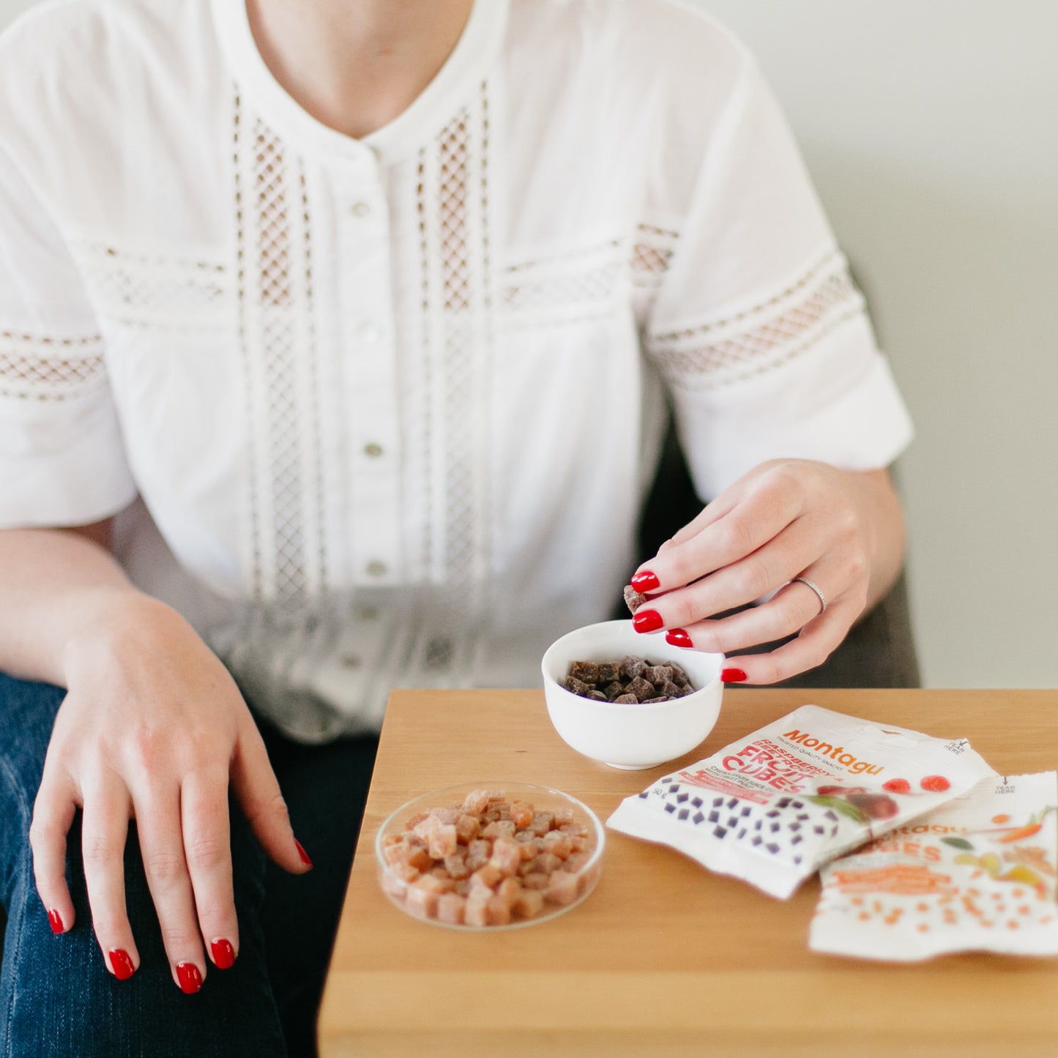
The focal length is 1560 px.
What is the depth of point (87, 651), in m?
0.720
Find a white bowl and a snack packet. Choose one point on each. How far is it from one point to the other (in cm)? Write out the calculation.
White bowl: pixel (630, 720), depth: about 64.7 cm
Snack packet: pixel (800, 794), depth: about 62.4 cm
Gap in the image plane: about 7.2 cm
Depth gap = 64.7 - 62.4 = 2.3 cm
Straight-line distance = sqrt(gap in the image plane^2 + depth gap^2) = sqrt(7.2^2 + 2.3^2) = 7.6 cm
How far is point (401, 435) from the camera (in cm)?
86.9
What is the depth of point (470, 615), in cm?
93.1
